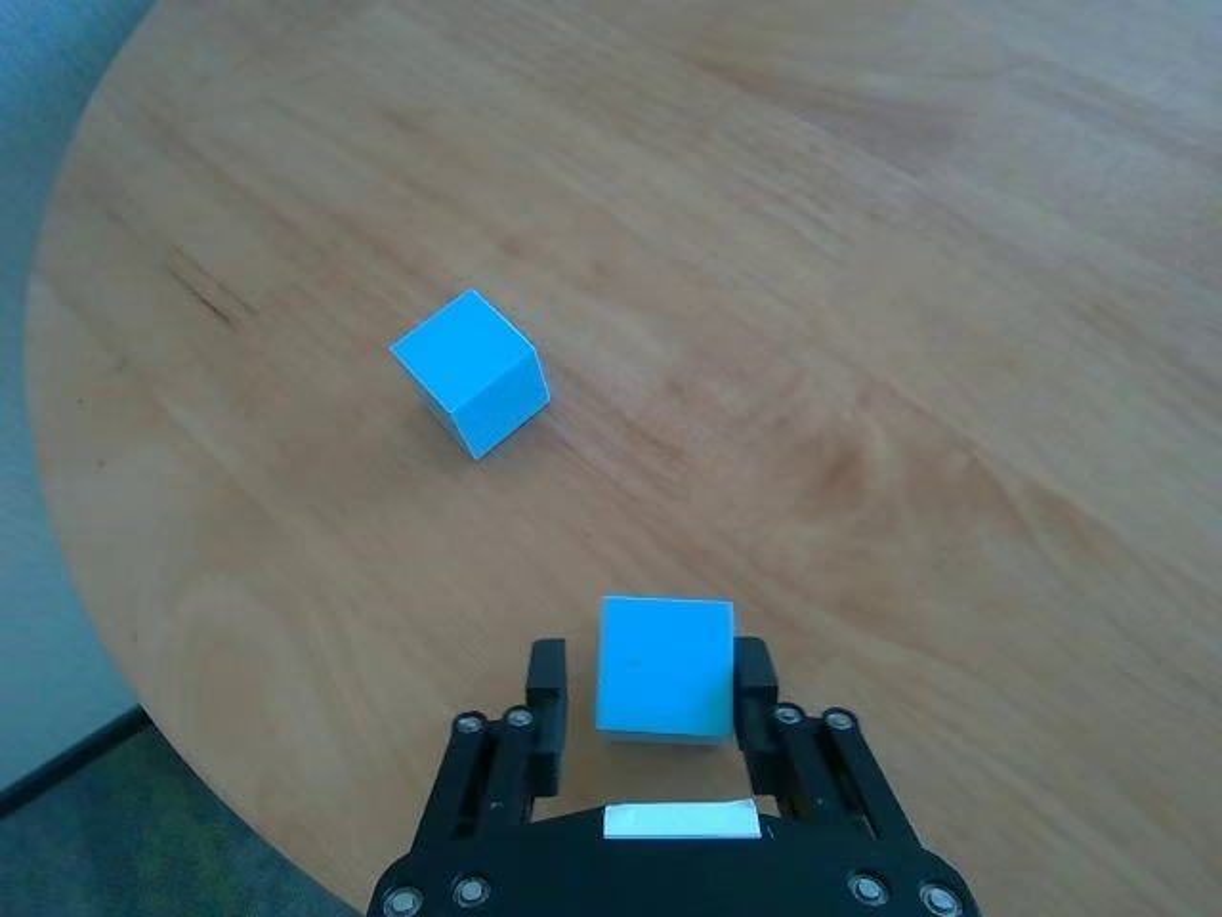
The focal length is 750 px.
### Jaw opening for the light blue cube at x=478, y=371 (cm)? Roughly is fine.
3 cm

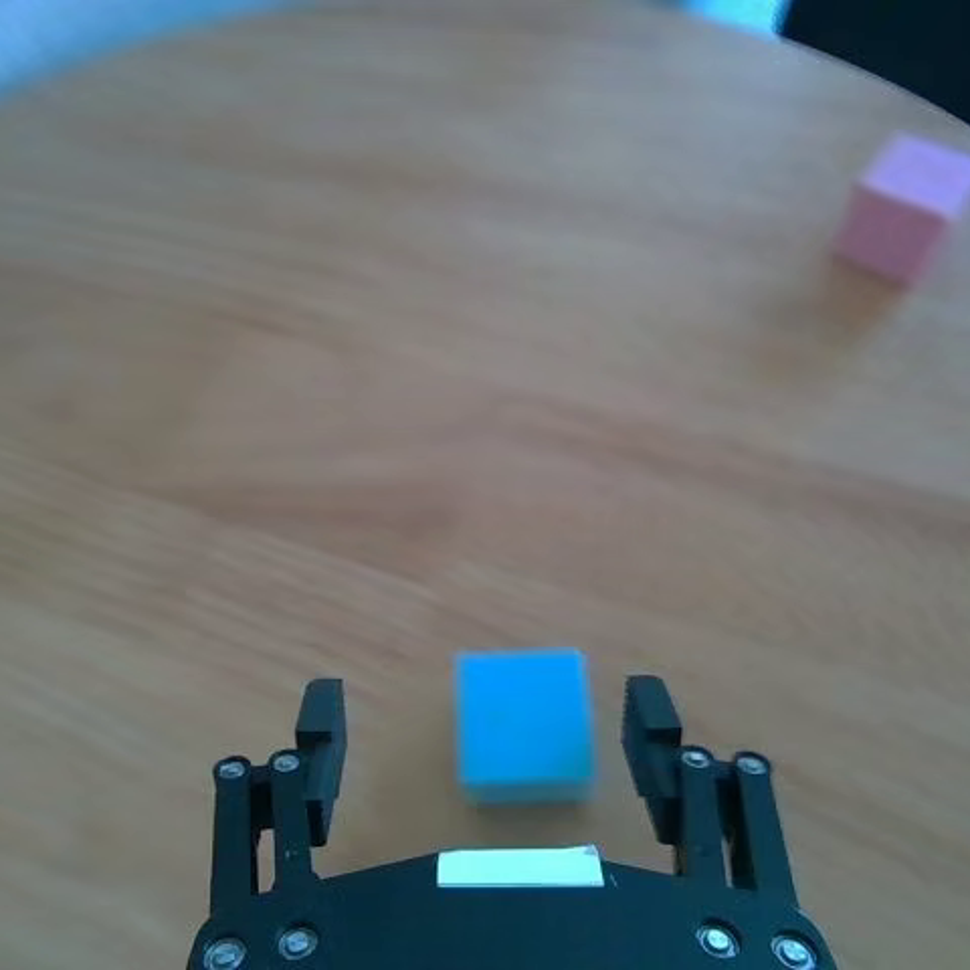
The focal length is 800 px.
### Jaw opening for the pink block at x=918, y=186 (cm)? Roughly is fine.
3 cm

